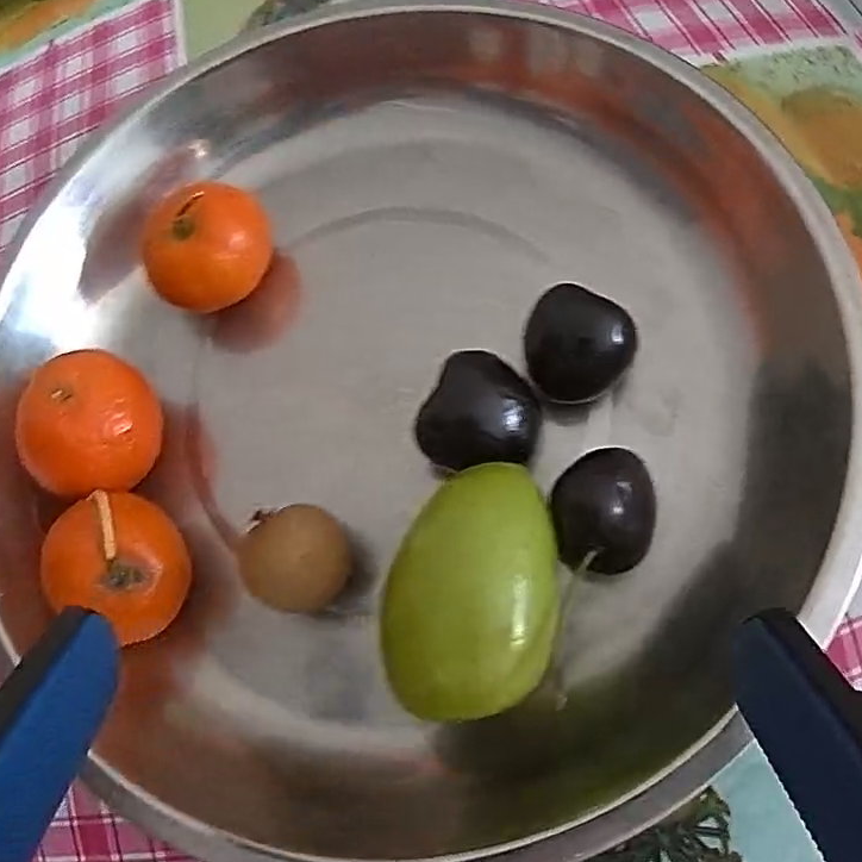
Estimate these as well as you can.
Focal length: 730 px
Tell me the actual length of the green fruit at pixel column 467, row 626. (in mm)
52 mm
What's farther from the viewpoint: the green fruit at pixel column 467, row 626 or the metal tray?
the metal tray
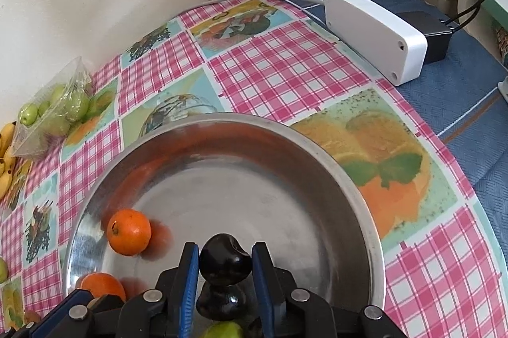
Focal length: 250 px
What's farther from the viewpoint: the metal tray or the dark fruit at pixel column 224, row 262?
the metal tray
